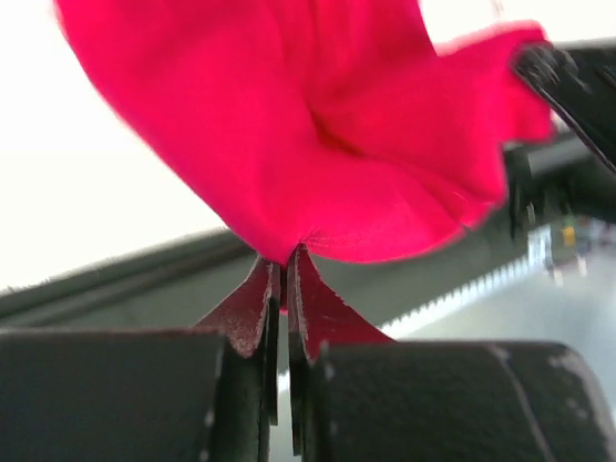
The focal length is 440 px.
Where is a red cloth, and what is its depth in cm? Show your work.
Pixel: (269, 60)
Endpoints: (105, 98), (536, 98)
Size in pixels = 536 - 105 = 431 px
Real size: about 22.0 cm
Depth = focal length * real size / size in pixels = 440 * 22.0 / 431 = 22.5 cm
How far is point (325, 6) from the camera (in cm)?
25.8
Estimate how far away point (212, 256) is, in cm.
29.6
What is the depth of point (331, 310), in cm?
8.9
